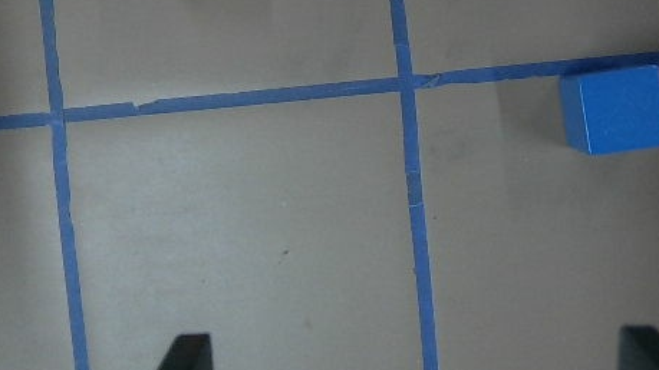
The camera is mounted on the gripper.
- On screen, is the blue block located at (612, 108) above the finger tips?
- Yes.
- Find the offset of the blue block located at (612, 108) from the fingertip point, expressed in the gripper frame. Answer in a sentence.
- Relative to the jaws and in their own frame, the blue block located at (612, 108) is 13.8 centimetres to the right, 2.8 centimetres up and 24.8 centimetres forward.
